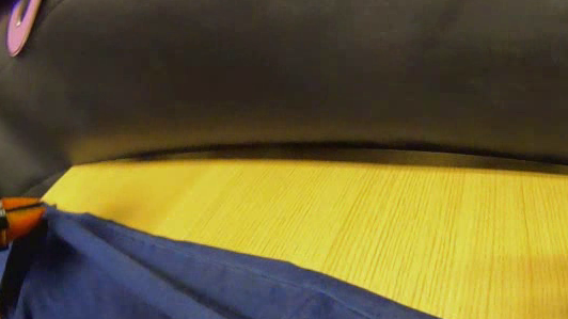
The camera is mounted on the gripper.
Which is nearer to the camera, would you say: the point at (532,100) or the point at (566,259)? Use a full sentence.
In the comparison between the point at (532,100) and the point at (566,259), the closer to the camera is the point at (566,259).

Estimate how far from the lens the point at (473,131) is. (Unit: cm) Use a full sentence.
Measured from the camera, the point at (473,131) is 21.2 cm away.

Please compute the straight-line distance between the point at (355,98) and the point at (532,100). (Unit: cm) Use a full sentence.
Measured in 3D, the distance from the point at (355,98) to the point at (532,100) is 11.8 cm.

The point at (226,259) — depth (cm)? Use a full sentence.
The picture puts the point at (226,259) at a depth of 21.8 cm.

